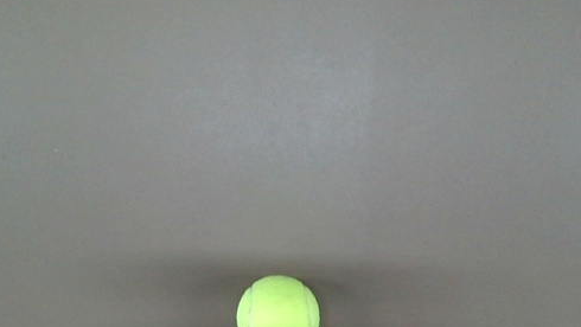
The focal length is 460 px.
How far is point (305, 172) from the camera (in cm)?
38.8
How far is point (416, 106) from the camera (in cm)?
38.0
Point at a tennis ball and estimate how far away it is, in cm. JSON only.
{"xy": [279, 311], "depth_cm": 34.5}
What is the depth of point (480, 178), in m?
0.38
